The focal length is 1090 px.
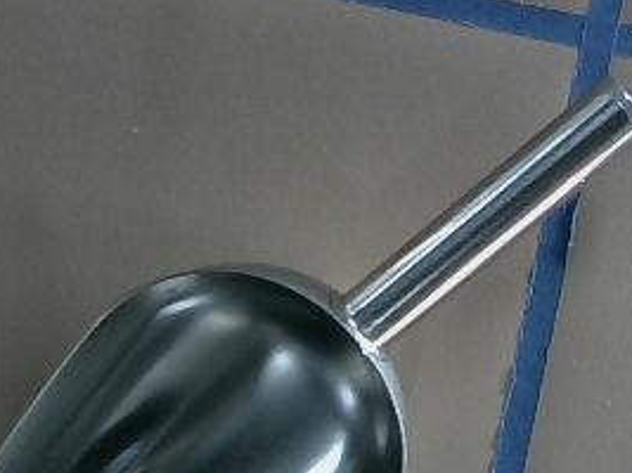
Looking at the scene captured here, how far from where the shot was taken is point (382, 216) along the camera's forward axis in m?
0.338

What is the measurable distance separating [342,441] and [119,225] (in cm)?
9.9

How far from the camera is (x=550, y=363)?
335mm

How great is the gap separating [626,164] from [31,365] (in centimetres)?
19.4

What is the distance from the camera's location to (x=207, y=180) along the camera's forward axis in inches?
13.49

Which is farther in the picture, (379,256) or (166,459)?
(379,256)

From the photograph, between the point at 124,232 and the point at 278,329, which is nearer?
the point at 278,329

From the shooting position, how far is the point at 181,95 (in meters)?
0.341

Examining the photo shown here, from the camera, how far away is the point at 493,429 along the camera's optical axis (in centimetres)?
33.8

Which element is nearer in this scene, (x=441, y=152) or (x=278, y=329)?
(x=278, y=329)

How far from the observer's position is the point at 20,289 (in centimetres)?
35.1

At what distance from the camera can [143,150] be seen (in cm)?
34.4

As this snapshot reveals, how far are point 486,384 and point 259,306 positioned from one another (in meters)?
0.082

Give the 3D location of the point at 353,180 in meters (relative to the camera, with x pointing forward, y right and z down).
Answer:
(0.338, 0.012, -0.017)

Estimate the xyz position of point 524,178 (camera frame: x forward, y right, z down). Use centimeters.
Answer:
(28.0, 5.4, -1.5)

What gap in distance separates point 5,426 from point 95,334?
0.065 metres

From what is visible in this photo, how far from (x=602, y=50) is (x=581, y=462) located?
128 mm

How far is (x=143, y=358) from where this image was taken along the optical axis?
0.311 metres

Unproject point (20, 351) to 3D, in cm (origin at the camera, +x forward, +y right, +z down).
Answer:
(35.2, -9.1, 3.5)

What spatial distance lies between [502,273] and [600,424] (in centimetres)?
5.6

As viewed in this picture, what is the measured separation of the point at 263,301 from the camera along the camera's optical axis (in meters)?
0.299
